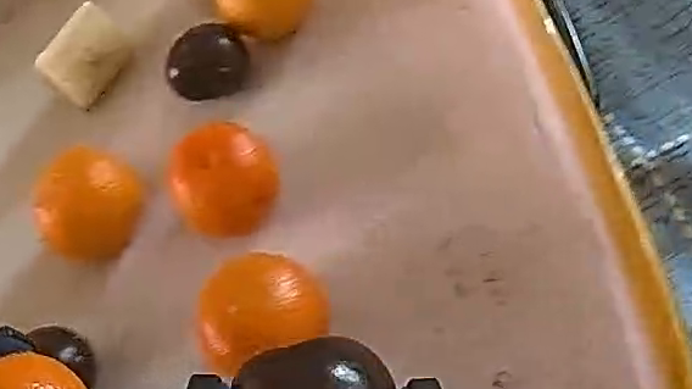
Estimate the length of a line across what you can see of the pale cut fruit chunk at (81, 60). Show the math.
Actual size ≈ 3.4 cm
Edge pixels: (56, 91), (114, 21)
Apparent size = √((114 - 56)² + (91 - 21)²) = 91 px
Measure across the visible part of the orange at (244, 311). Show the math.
Actual size ≈ 3.5 cm
Edge pixels: (198, 333), (317, 278)
Apparent size = √((317 - 198)² + (333 - 278)²) = 131 px
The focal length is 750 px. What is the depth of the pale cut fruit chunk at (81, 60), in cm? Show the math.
Depth = focal length · actual size / apparent size = 750 · 3.4 / 91 = 28.0 cm
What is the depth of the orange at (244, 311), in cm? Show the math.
Depth = focal length · actual size / apparent size = 750 · 3.5 / 131 = 20.0 cm
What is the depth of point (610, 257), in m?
0.18
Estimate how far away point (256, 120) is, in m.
0.25
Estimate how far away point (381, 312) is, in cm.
20.3
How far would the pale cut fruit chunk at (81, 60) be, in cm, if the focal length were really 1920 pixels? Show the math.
Depth = focal length · actual size / apparent size = 1920 · 3.4 / 91 = 71.7 cm
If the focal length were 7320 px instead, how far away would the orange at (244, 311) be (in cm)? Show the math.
Depth = focal length · actual size / apparent size = 7320 · 3.5 / 131 = 195.6 cm
